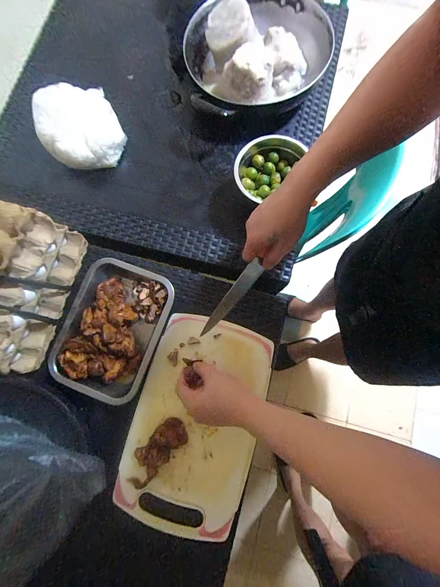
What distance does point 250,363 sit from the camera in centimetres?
48.5

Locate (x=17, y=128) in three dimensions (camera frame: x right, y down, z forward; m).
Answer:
(-0.501, -0.409, 0.603)

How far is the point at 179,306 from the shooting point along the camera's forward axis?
517 mm

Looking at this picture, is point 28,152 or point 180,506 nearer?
point 180,506

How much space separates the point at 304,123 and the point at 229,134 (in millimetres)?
192

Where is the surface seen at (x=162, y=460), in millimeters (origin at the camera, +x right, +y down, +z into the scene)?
(-106, 307, 448)

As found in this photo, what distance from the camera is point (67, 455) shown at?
429 mm

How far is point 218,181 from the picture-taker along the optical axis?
1.909 ft

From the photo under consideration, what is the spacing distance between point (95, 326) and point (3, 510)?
0.334 m

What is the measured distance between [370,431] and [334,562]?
0.669m

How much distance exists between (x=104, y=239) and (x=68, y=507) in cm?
50.9

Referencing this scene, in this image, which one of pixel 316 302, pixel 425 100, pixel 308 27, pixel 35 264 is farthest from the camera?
pixel 316 302

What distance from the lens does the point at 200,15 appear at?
22.51 inches

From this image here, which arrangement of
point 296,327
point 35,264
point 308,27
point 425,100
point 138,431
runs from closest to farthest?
1. point 425,100
2. point 35,264
3. point 138,431
4. point 308,27
5. point 296,327

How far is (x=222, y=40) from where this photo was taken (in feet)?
1.792

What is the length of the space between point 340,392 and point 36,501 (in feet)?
4.072

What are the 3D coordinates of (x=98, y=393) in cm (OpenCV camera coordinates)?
(-22.6, 18.7, 45.5)

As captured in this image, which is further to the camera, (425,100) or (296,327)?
(296,327)

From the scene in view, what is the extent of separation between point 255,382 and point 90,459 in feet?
1.070

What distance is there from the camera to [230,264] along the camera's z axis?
534mm

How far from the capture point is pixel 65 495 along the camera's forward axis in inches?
16.50

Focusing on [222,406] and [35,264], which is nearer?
[222,406]

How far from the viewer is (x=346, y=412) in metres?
1.169
